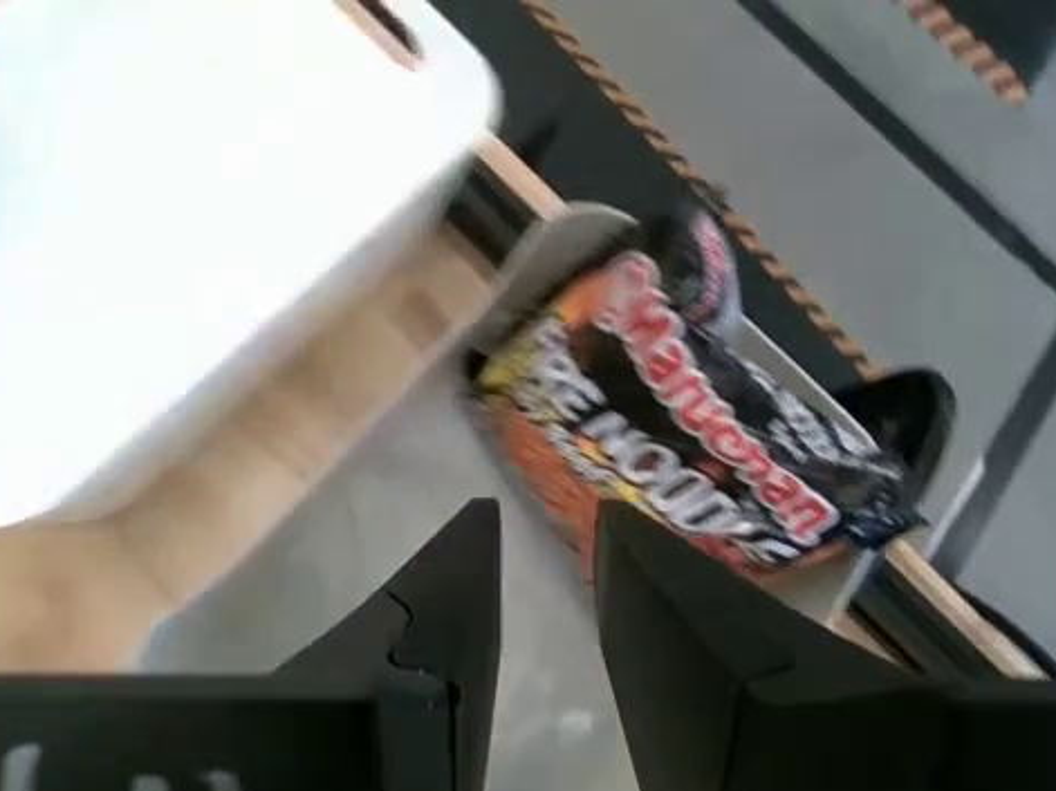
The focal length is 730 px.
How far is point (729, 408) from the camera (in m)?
0.190
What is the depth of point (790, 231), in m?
1.392
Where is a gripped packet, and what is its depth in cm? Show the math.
Pixel: (640, 417)
Edges: (546, 307), (787, 566)
Apparent span = √((787 - 546)² + (566 - 307)²) = 354 px
True span ≈ 10.4 cm
Distance = focal length · true span / apparent span = 730 · 10.4 / 354 = 21.4 cm
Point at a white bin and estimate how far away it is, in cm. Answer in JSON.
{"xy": [81, 200], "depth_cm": 22.3}
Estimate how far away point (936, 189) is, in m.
1.507
